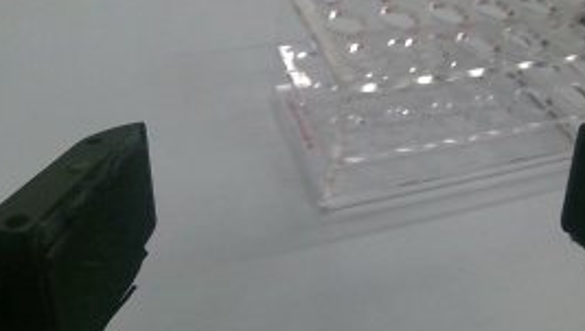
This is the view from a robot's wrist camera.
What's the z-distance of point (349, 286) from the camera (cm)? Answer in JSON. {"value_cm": 19.0}
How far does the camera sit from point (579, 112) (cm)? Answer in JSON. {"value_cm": 22.8}
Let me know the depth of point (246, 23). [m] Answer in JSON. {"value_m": 0.309}
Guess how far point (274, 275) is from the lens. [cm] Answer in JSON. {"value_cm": 19.1}
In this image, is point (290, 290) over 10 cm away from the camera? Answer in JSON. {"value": true}
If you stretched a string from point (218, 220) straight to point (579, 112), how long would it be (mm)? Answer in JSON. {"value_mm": 182}
